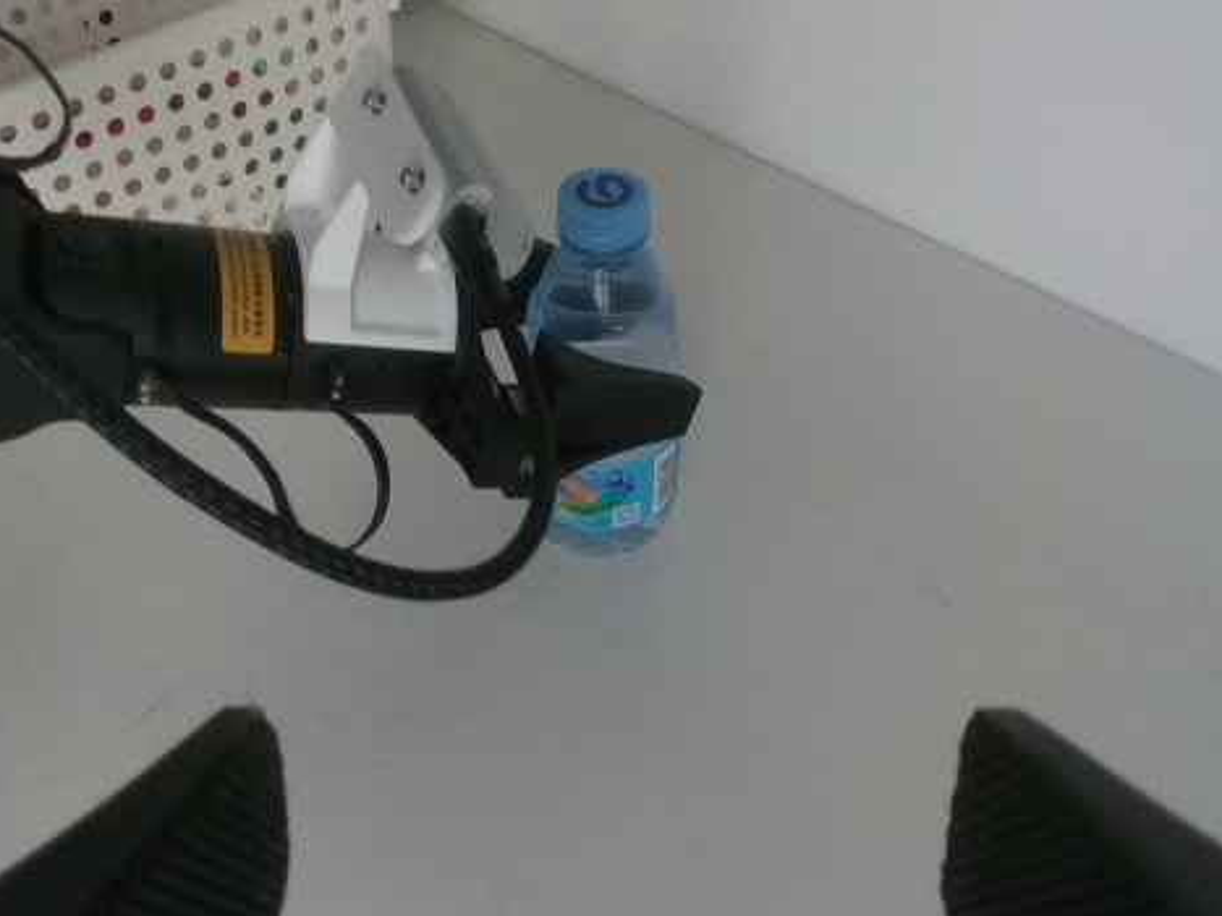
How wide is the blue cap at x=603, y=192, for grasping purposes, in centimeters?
3.1 cm

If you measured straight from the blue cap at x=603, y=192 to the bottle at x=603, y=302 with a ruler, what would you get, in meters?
0.038 m

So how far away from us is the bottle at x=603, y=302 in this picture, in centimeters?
41.7 cm

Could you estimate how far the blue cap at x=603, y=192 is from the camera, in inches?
16.2 in

